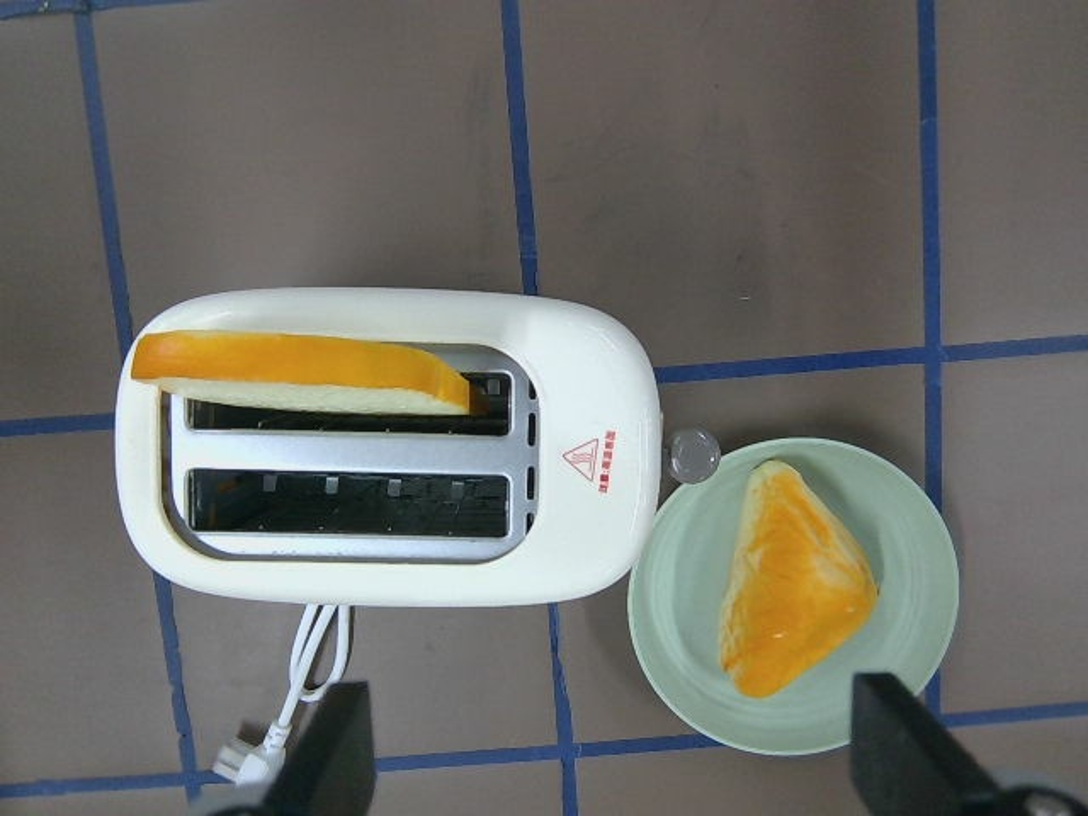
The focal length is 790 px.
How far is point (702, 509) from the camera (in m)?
0.487
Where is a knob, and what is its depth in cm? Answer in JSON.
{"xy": [692, 453], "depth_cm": 33.7}
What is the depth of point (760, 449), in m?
0.463
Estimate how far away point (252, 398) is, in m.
0.294
